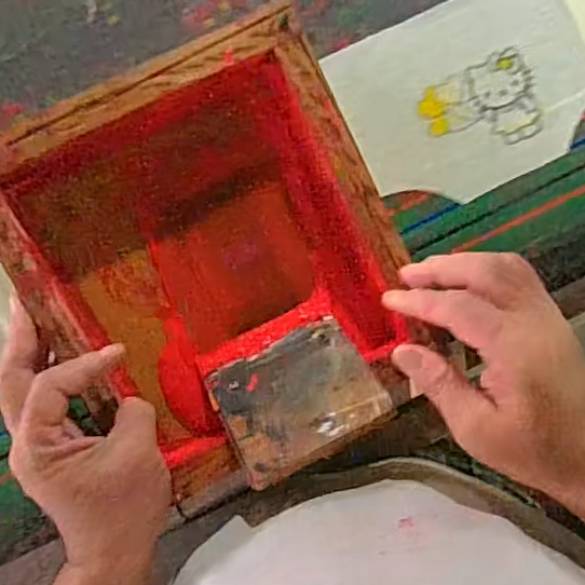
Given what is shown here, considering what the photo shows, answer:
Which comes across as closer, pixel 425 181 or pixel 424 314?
pixel 424 314

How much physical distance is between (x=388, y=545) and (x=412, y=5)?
1.207 feet

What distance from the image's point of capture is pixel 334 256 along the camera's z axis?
1.472 ft

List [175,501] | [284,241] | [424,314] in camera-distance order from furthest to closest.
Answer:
[284,241] → [175,501] → [424,314]

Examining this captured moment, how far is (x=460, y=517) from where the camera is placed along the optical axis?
0.354 meters

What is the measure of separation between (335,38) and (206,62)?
0.101 meters

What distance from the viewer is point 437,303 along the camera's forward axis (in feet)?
1.199

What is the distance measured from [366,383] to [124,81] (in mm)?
242

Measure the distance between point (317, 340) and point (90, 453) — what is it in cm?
16.5

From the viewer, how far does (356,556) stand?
328 millimetres

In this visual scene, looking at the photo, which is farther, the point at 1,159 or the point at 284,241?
the point at 284,241

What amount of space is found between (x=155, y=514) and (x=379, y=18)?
1.216 feet

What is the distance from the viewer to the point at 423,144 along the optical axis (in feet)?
1.555

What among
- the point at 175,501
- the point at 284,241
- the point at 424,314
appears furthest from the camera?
the point at 284,241

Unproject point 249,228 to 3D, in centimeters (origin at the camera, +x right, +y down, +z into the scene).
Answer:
(-2.9, -4.1, 44.8)

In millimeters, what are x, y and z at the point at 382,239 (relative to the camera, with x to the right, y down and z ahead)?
(61, -34, 443)

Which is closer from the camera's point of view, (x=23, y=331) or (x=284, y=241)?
(x=23, y=331)

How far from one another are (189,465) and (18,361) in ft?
0.417

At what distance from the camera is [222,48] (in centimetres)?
43.2

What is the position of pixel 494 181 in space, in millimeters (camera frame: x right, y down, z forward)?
(147, -77, 479)

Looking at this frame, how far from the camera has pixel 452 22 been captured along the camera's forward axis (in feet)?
1.576

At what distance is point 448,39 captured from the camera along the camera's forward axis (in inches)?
18.90

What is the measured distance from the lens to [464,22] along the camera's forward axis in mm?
482
